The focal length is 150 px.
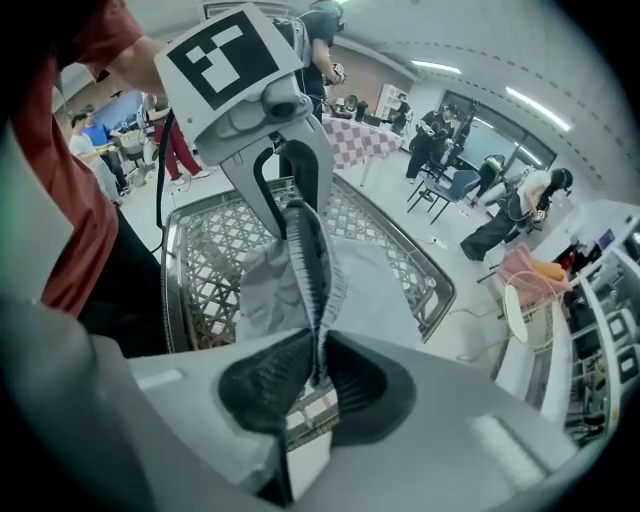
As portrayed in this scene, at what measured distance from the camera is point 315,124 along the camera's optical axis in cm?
11.6

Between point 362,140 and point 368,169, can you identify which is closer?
point 362,140

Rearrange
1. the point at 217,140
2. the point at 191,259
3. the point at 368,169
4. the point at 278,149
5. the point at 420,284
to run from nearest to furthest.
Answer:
the point at 217,140 → the point at 278,149 → the point at 191,259 → the point at 420,284 → the point at 368,169

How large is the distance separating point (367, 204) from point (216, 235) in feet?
1.520

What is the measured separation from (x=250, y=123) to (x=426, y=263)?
0.466m

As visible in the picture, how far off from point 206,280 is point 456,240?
245.8cm

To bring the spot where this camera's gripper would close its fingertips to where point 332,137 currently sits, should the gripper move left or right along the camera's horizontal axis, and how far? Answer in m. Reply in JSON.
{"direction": "right", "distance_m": 0.095}

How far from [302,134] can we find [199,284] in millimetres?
318

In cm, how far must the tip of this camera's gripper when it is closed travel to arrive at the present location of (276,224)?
10.6

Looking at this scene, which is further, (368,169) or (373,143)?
(368,169)

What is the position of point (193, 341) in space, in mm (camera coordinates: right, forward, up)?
(-217, 188, -146)

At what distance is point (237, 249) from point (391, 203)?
1.961m

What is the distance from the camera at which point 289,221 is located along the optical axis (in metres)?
0.159

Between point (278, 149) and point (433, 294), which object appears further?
point (433, 294)

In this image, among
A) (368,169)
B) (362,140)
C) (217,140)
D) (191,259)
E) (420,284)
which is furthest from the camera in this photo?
(368,169)

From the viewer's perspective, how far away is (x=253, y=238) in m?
0.346

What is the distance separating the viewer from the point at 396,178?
92.05 inches

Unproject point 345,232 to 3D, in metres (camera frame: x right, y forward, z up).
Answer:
(0.065, 0.405, 0.063)

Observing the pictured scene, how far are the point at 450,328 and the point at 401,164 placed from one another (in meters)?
3.444

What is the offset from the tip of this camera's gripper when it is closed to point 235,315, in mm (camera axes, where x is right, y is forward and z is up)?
(-145, 127, -53)

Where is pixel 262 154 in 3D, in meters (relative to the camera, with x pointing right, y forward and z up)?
(-0.057, 0.122, 0.096)

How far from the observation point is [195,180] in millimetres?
1539

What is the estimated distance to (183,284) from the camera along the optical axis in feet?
0.784

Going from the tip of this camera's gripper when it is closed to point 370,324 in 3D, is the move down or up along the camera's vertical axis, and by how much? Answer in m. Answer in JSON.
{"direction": "down", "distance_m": 0.066}

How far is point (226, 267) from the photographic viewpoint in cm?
29.0

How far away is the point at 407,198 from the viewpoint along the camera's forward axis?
77.20 inches

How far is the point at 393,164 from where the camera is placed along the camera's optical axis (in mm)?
2808
